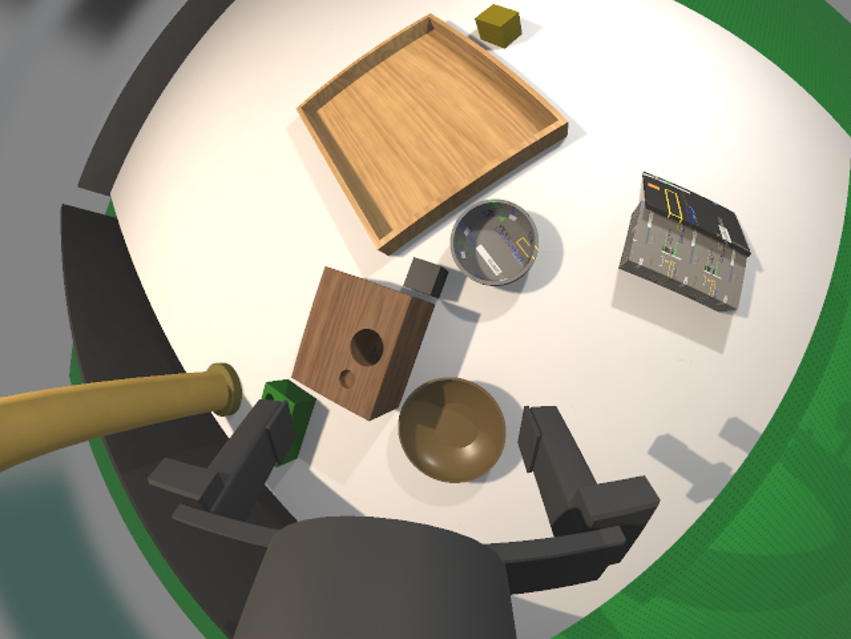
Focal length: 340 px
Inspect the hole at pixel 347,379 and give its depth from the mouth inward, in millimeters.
6 mm.
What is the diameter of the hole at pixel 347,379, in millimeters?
19 mm.
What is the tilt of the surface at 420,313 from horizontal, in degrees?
90 deg.
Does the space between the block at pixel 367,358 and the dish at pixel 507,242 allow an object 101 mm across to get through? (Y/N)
N.
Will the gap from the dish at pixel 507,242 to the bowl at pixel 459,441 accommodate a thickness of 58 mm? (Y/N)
Y.
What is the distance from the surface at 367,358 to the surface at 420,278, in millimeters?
102 mm.
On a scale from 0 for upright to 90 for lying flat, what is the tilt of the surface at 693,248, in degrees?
90 deg.
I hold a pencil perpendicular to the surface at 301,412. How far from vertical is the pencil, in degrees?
90 deg.
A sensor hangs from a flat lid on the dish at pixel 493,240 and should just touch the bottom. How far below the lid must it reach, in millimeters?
28 mm.
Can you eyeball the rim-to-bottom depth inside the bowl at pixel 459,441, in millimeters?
29 mm.
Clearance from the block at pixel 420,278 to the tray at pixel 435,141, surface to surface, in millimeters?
34 mm.
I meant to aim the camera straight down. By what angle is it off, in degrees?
19 deg.
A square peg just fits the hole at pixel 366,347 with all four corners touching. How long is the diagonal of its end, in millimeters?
37 mm.
